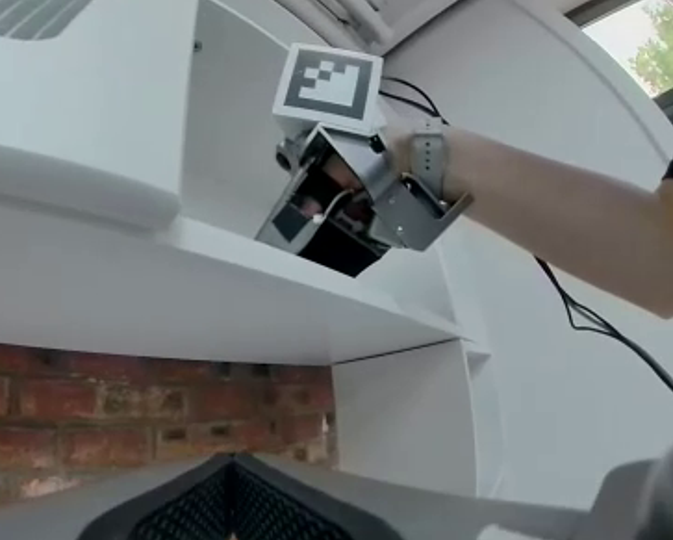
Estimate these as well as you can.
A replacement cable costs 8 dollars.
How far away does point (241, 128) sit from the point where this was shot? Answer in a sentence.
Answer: It's roughly 39.3 cm from the lens.
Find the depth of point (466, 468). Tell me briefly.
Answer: Maybe 32.6 cm.
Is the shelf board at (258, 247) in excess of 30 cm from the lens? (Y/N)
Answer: N
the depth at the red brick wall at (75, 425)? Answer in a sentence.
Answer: Its depth is about 19.4 cm.
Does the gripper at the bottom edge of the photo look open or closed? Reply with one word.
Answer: Closed
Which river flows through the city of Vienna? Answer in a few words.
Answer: The Danube
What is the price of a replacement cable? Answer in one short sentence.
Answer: A replacement cable costs 8 dollars.
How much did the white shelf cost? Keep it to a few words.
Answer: Can't tell from the photo.
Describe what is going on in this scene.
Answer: A person's arm reaches toward a white shelf, with a metallic device and a black-and-white marker cube around the hand. Part of a brick wall shows below the shelf, and black cables hang near the arm. A bit of greenery is visible through a window in the upper right corner.
